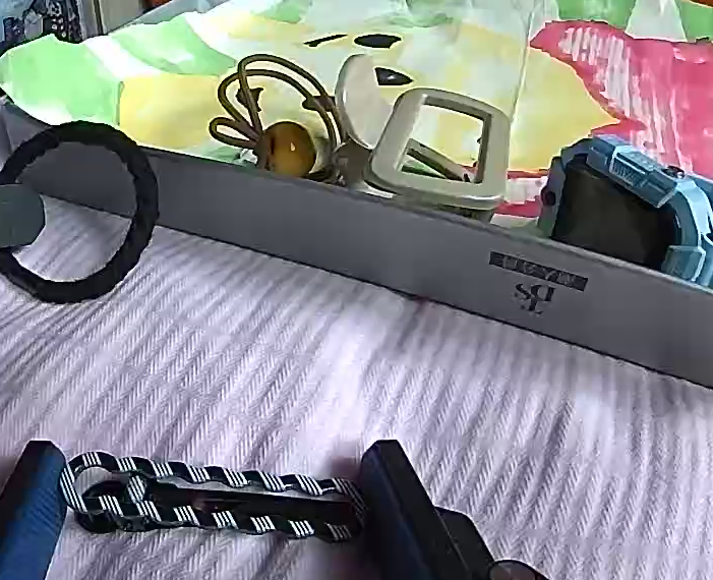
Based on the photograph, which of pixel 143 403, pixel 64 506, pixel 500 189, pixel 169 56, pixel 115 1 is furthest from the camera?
pixel 115 1

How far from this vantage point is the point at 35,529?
0.277 feet

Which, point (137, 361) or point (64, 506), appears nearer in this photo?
point (64, 506)

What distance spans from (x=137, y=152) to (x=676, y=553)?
0.16 metres

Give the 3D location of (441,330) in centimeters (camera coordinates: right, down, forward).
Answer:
(2.1, 1.0, 15.3)

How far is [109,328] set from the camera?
5.68 inches

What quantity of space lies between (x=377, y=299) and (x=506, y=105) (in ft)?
0.47

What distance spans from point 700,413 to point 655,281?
35mm

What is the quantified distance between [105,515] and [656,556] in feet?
0.35

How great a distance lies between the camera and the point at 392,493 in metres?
0.10

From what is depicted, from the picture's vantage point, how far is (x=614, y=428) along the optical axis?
0.13m

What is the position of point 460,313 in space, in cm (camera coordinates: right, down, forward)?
(2.6, 0.6, 15.7)

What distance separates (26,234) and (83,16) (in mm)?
1184

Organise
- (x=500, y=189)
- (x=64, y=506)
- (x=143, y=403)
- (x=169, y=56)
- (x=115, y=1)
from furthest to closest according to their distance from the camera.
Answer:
(x=115, y=1) > (x=169, y=56) > (x=500, y=189) > (x=143, y=403) > (x=64, y=506)

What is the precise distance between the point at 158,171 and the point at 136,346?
0.05m

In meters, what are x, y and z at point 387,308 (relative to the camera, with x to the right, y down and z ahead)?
(0.008, 0.005, 0.157)

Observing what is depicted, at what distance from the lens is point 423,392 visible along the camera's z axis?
137 mm

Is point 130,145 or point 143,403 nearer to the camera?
point 143,403

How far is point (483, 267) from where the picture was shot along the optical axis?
0.15 m

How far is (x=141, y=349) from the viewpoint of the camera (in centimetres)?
13.9

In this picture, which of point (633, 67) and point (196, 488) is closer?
point (196, 488)

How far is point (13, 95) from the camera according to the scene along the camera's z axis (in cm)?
18.6

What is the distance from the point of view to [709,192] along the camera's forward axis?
171mm
